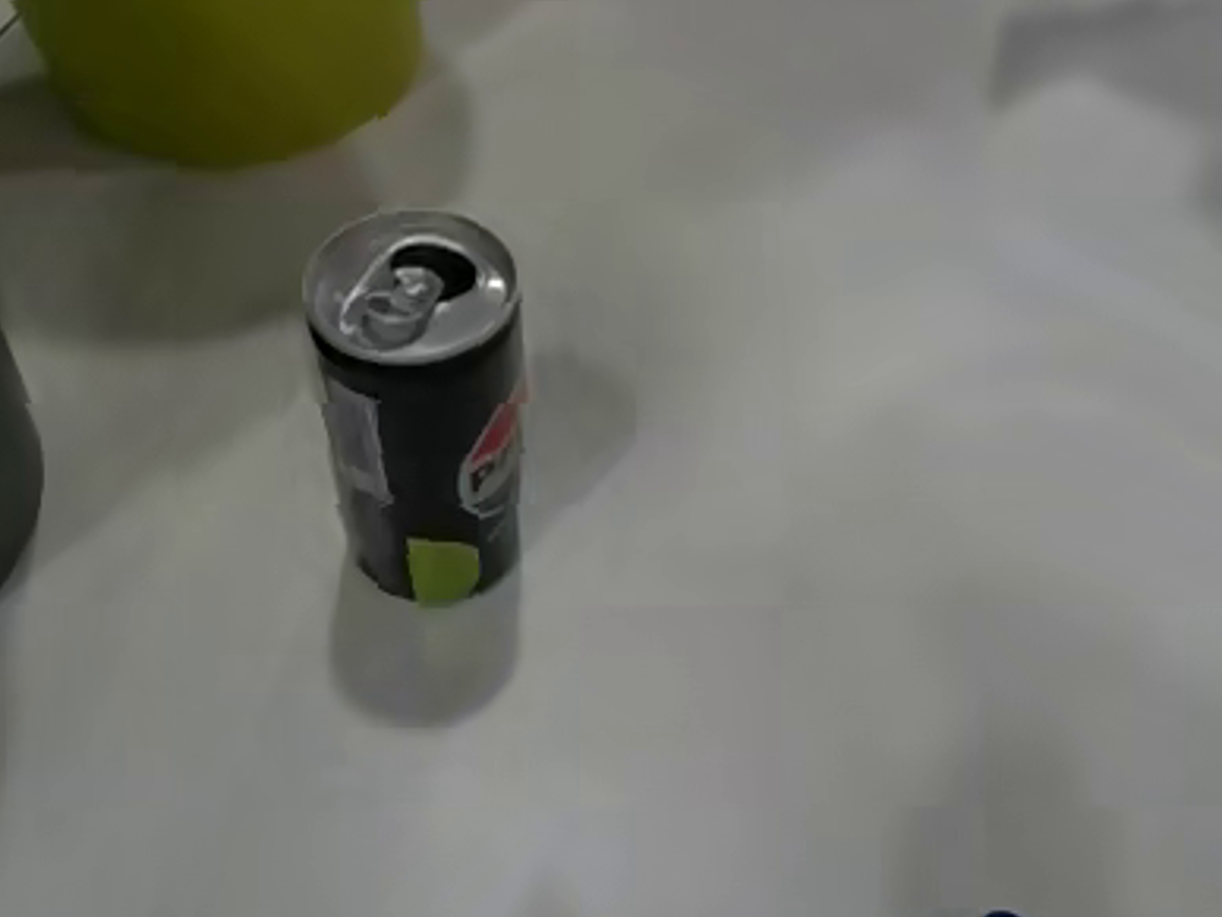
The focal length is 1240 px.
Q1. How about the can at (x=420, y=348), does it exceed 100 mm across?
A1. no

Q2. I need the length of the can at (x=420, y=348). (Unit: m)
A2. 0.112

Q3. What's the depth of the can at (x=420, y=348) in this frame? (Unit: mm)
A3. 286

